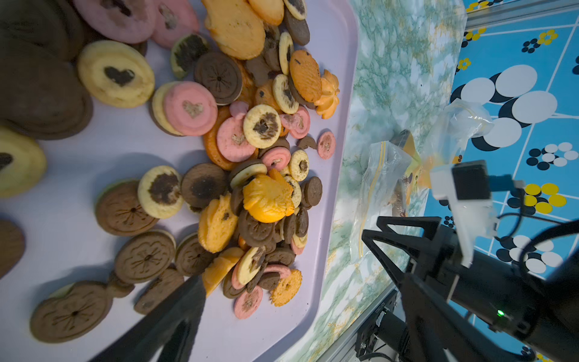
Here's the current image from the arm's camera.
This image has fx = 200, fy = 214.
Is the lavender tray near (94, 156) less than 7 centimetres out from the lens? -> nope
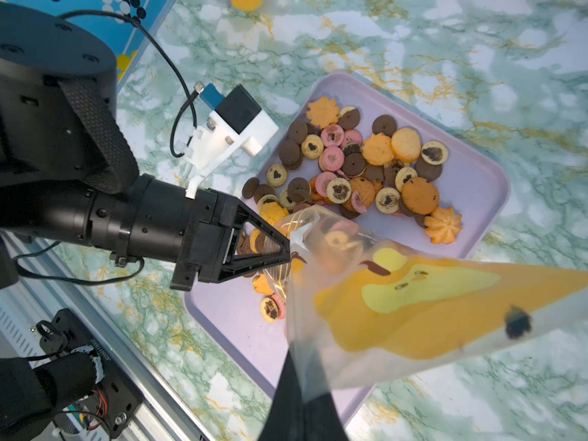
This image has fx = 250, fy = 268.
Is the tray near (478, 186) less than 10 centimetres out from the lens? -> nope
